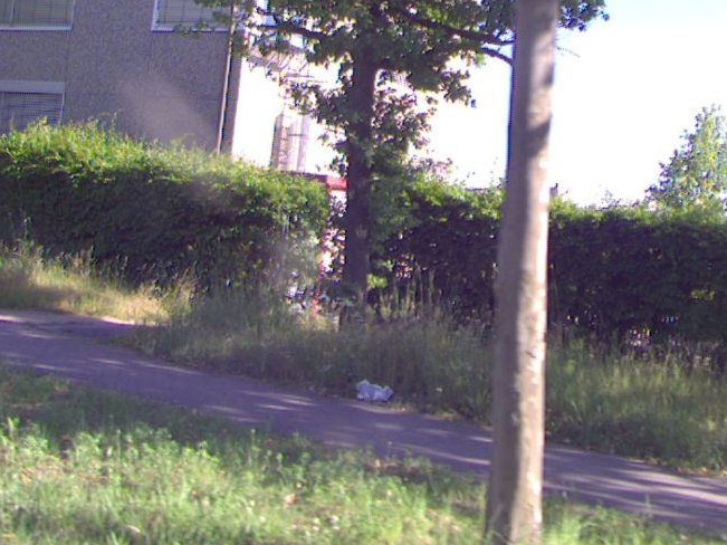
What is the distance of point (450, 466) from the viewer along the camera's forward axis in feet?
25.7

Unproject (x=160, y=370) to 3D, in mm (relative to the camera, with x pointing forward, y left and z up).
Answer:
(11192, 2021, -940)

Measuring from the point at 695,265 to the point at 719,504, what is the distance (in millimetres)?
6996

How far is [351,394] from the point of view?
10.7 metres

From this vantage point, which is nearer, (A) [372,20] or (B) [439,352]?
(B) [439,352]

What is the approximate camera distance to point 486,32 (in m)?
13.5

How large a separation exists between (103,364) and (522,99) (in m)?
7.66

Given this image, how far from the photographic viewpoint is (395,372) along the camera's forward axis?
1110 cm

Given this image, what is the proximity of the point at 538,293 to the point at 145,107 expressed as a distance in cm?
2426

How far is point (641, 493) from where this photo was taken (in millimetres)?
7564

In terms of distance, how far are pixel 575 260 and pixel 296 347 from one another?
15.6ft

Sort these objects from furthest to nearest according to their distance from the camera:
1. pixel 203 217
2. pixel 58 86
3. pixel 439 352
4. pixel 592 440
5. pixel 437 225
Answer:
pixel 58 86 > pixel 203 217 > pixel 437 225 > pixel 439 352 > pixel 592 440

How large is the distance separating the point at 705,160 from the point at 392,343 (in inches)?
1939

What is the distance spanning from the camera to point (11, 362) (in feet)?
34.9

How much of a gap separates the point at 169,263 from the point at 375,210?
5.71 m

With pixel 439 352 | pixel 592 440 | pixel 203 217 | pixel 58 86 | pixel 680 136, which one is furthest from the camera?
pixel 680 136

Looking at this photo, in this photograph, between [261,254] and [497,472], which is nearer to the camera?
[497,472]

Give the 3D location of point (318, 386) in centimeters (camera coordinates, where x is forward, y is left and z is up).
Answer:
(1094, 42, -109)

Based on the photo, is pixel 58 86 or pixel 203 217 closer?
pixel 203 217

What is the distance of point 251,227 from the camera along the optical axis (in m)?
17.9

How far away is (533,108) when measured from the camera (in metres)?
4.42

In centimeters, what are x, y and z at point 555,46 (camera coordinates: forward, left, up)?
(440, -78, 88)

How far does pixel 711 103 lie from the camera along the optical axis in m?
57.9
